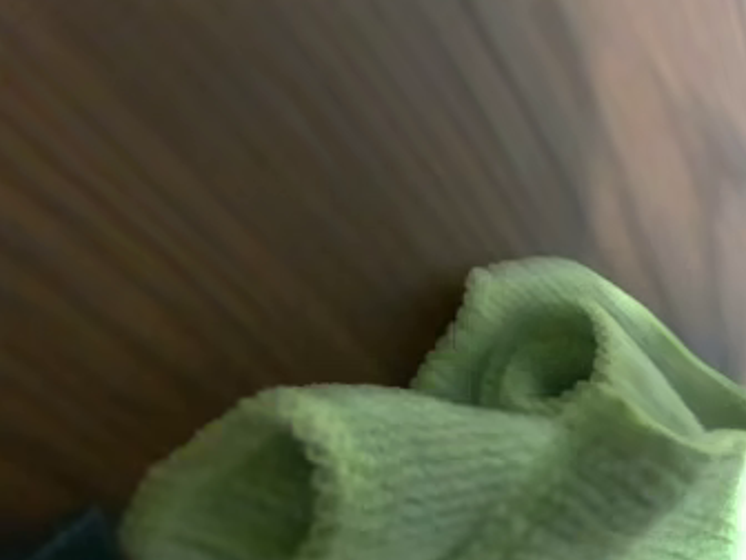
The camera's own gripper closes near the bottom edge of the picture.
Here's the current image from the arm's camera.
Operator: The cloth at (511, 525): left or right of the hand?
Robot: Right.
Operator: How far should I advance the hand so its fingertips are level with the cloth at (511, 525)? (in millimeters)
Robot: Approximately 9 millimetres.
